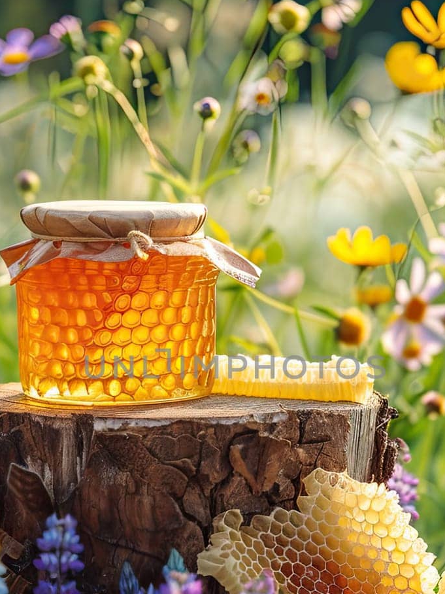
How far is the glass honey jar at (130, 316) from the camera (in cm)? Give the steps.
Edges: (8, 271), (261, 271)
Physical span ~ 10.7 cm
Span in the image = 261 - 8 = 253 px
Focal length ~ 2290 px
Distance from the camera = focal length * physical span / span in the image = 2290 * 10.7 / 253 = 96.8 cm
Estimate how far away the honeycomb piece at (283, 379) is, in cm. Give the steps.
Edges: (214, 373), (373, 381)
Physical span ~ 7.0 cm
Span in the image = sqrt((373 - 214)**2 + (381 - 373)**2) = 159 px
Distance from the camera = focal length * physical span / span in the image = 2290 * 7.0 / 159 = 100.8 cm
